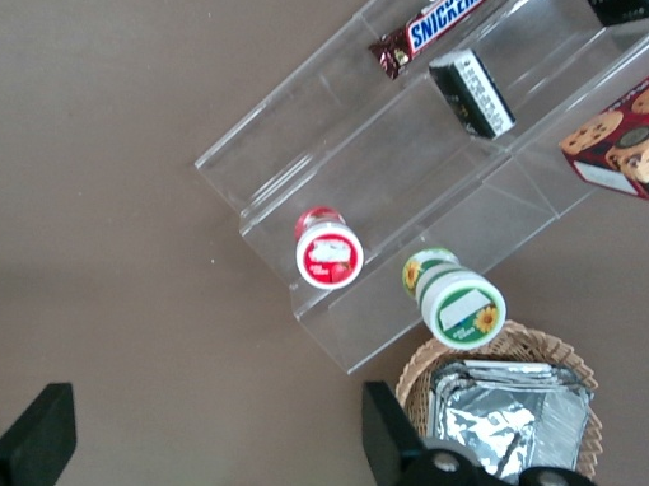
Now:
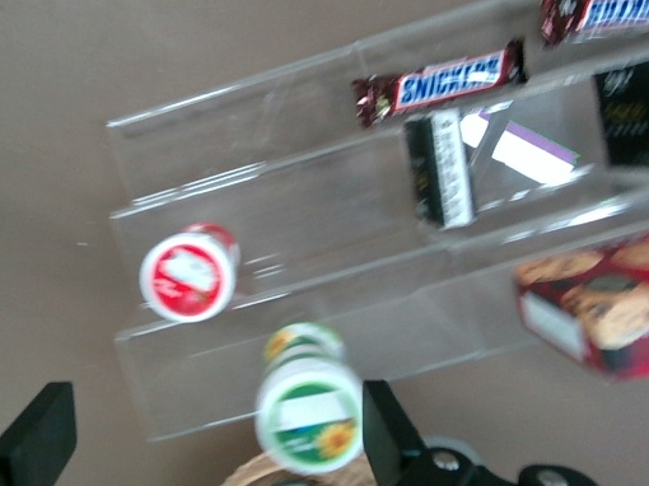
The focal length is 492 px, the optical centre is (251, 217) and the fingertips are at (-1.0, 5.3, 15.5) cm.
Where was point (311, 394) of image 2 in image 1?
[459, 297]
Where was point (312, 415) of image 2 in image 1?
[466, 310]
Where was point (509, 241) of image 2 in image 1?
[548, 126]
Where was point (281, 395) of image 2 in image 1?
[439, 306]
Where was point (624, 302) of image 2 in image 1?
out of view
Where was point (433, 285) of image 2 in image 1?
[503, 181]
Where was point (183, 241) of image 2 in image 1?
[316, 233]
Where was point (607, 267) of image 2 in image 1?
[630, 120]
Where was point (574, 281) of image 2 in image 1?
[609, 141]
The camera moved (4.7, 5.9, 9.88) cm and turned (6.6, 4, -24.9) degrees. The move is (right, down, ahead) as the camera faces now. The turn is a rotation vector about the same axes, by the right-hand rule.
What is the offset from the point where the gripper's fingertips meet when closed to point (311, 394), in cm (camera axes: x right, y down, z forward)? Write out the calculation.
Same point in image 1: (459, 297)
Lens distortion: small
With the camera's turn undone = (459, 297) rotated by (-6.6, -4, 24.9) degrees = (362, 427)
Shift in x = 362 - 311 = 51 px
Pixels from centre = 362 - 251 = 111 px
Depth = (focal length × move right - pixels from centre × move ahead) / shift = (492 × 4.7 - 111 × 9.88) / 51 = (2312.4 - 1096.68) / 51 = 1215.72 / 51 = 23.8 cm
Right of the camera = (x - centre x) × depth / focal length = (311 - 251) × 23.8 / 492 = 2.9 cm
Down from the camera = (y - centre y) × depth / focal length = (394 - 217) × 23.8 / 492 = 8.6 cm
Offset = (right, down, depth) - fingertips = (2.9, 8.6, 23.8) - (-1.0, 5.3, 15.5) = (3.9, 3.3, 8.3) cm
Would closing now pinch that exact spot? no
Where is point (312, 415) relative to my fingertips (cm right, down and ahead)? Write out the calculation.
Same point in image 1: (466, 310)
Lens distortion: small
With the camera's turn undone = (466, 310) rotated by (-6.6, -4, 24.9) degrees = (363, 442)
Shift in x = 363 - 312 = 51 px
Pixels from centre = 363 - 251 = 112 px
Depth = (focal length × move right - pixels from centre × move ahead) / shift = (492 × 4.7 - 112 × 9.88) / 51 = (2312.4 - 1106.56) / 51 = 1205.84 / 51 = 23.6 cm
Right of the camera = (x - centre x) × depth / focal length = (312 - 251) × 23.6 / 492 = 2.9 cm
Down from the camera = (y - centre y) × depth / focal length = (415 - 217) × 23.6 / 492 = 9.5 cm
Offset = (right, down, depth) - fingertips = (2.9, 9.5, 23.6) - (-1.0, 5.3, 15.5) = (3.9, 4.2, 8.1) cm
Would closing now pinch that exact spot? no
